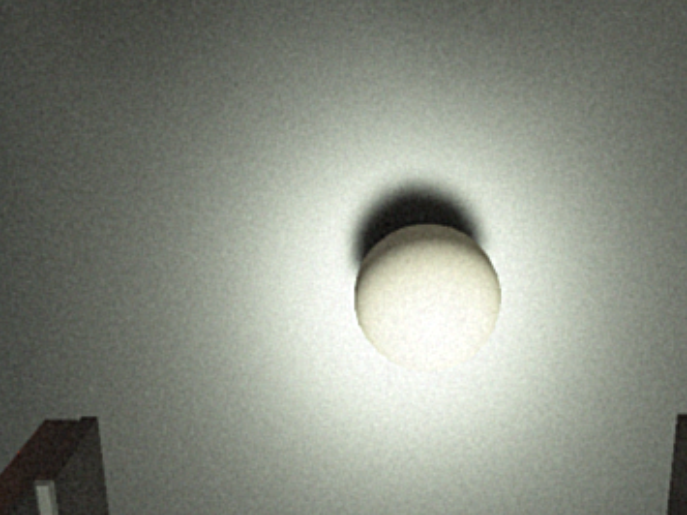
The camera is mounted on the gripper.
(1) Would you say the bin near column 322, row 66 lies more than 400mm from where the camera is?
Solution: No.
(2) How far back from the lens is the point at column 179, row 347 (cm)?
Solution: About 26.6cm.
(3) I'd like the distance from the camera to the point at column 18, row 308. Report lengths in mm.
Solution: About 263mm.
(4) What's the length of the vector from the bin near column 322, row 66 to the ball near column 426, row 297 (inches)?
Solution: About 2.8in.
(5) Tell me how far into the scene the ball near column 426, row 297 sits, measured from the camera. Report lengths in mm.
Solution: About 219mm.
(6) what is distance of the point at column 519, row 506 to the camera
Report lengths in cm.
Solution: About 28.0cm.
